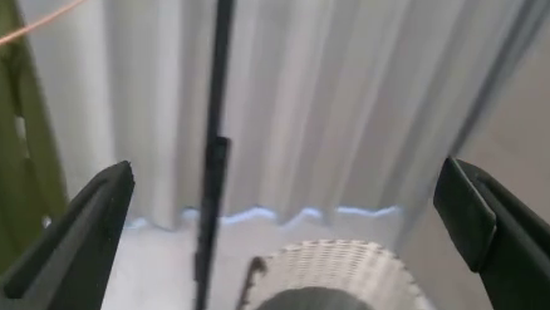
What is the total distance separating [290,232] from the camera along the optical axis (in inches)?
59.96

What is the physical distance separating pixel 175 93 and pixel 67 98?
30.0cm

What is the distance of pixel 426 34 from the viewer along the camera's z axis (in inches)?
50.86

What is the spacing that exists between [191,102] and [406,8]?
0.659 metres

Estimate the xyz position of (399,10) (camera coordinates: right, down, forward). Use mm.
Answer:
(345, -399, 1175)

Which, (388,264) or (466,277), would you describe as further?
(466,277)

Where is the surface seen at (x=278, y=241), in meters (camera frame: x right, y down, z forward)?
(0.011, 0.316, 1.471)

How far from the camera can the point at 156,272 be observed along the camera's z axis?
1.241 meters

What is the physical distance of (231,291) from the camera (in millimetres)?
1244

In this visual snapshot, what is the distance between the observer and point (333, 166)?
1464 mm

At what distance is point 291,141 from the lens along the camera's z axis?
1368 mm

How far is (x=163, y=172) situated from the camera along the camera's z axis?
1.264 metres

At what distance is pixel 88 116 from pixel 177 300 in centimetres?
59.8

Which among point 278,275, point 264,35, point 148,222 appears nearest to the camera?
point 278,275

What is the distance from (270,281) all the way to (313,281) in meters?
0.133

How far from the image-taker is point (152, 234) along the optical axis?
1369 mm

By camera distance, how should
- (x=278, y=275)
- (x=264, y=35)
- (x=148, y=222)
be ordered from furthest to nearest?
(x=148, y=222), (x=264, y=35), (x=278, y=275)

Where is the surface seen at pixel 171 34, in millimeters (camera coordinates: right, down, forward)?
(-267, -309, 1059)

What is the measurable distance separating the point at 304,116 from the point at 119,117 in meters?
0.554

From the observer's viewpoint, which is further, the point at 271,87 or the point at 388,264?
the point at 271,87

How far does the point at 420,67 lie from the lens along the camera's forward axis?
4.443ft

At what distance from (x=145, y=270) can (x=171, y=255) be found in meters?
0.104

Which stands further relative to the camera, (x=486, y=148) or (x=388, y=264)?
(x=486, y=148)
